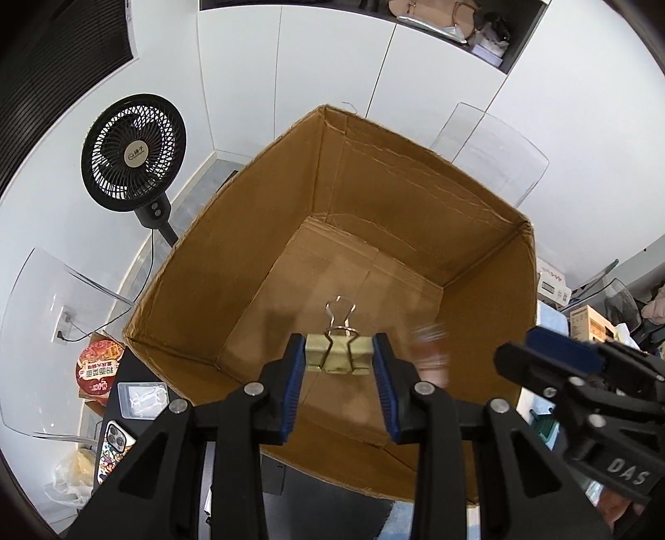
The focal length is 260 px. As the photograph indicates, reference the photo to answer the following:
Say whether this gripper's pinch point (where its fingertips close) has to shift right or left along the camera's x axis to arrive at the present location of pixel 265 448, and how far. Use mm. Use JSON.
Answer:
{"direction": "left", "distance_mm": 40}

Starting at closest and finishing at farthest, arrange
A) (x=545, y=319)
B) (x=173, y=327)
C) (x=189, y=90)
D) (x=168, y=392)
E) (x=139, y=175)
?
(x=173, y=327), (x=168, y=392), (x=139, y=175), (x=545, y=319), (x=189, y=90)

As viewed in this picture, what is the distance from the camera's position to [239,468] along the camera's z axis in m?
0.044

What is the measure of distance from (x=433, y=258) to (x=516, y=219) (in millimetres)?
150

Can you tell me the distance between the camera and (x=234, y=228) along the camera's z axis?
209 millimetres

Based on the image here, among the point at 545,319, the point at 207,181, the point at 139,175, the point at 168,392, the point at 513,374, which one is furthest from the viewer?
the point at 207,181

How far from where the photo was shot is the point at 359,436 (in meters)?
0.290

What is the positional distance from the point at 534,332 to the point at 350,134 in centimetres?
25.8

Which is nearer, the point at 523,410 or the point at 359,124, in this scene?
the point at 359,124

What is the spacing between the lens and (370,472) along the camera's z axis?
0.495 ft

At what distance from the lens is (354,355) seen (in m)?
0.109

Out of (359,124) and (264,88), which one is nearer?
(359,124)

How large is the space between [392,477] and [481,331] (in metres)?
0.176

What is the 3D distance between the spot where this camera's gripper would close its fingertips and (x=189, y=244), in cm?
12.0

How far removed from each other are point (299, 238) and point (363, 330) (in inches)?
6.70

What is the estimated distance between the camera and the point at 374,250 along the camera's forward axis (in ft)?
1.323

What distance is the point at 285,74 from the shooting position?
79.8 centimetres

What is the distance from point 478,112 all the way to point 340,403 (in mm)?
852

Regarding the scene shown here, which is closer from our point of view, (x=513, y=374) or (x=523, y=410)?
(x=513, y=374)

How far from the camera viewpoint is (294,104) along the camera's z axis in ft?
3.053

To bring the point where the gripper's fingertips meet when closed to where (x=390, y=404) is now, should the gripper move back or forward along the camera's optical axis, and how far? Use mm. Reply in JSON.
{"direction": "back", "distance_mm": 57}

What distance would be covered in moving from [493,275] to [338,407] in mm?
257

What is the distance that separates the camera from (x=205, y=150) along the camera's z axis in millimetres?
1226

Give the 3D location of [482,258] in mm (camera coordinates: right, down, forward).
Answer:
(194, -20, 304)

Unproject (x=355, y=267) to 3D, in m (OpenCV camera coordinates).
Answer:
(0.026, -0.009, 0.386)

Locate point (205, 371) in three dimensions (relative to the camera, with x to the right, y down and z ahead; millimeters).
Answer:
(-139, 101, 226)

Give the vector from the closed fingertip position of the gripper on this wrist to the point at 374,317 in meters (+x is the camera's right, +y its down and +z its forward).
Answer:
(0.053, 0.028, 0.230)
